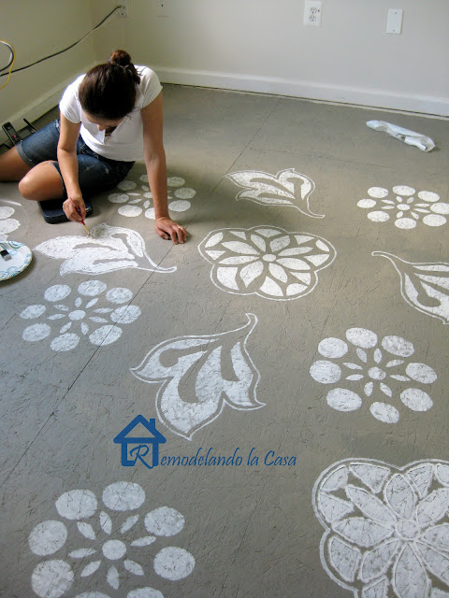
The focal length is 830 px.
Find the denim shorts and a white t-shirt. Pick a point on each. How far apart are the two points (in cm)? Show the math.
Denim shorts: pixel (87, 161), depth: about 346.3 cm
White t-shirt: pixel (124, 130), depth: about 334.0 cm
Gap across the image: about 20.0 cm
Depth gap = 346.3 - 334.0 = 12.3 cm
Total distance = sqrt(gap across the image^2 + depth gap^2) = sqrt(20.0^2 + 12.3^2) = 23.5 cm
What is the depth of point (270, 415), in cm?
269.2
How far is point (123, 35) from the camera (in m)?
4.609
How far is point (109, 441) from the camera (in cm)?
262.6
